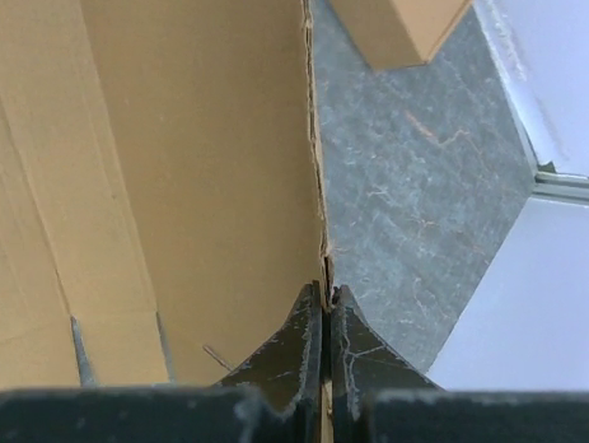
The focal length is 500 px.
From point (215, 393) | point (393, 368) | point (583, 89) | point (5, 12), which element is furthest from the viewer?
point (583, 89)

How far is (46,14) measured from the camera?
0.980ft

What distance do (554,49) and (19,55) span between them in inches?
21.77

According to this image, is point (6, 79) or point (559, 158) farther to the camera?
point (559, 158)

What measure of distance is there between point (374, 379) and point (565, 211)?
0.756 metres

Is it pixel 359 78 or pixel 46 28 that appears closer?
pixel 46 28

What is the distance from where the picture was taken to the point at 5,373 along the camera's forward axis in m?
0.324

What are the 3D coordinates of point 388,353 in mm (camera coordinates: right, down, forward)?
(18, 25, 92)

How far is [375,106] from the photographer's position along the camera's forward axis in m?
0.496

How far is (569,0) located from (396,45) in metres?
0.235

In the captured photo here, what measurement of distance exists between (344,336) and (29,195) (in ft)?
0.925

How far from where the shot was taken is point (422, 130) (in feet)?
1.794

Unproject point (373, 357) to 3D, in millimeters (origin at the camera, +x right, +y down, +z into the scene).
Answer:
(14, 25, 89)

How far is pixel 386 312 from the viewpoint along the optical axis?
0.561 m

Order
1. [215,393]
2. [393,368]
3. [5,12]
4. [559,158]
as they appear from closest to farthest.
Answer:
[215,393] → [393,368] → [5,12] → [559,158]

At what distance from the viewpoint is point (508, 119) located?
2.141 feet

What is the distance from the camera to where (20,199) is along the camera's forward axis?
317 mm

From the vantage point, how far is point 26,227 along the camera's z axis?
321 mm

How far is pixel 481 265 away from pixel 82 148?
0.538 m

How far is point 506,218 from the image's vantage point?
27.39 inches

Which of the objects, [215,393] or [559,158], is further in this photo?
[559,158]

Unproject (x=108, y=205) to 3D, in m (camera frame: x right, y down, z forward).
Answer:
(-0.122, -0.010, 0.339)

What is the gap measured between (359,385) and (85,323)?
32.0 cm
